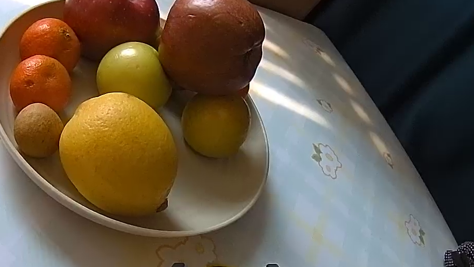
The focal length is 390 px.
Comparing how far the green fruit near (130, 68) and the large yellow citrus near (119, 157) are from the camera, the nearer is the large yellow citrus.
The bowl sits 10 inches from the camera.
In this image, the depth of the red apple near (107, 9) is roughly 8 inches.
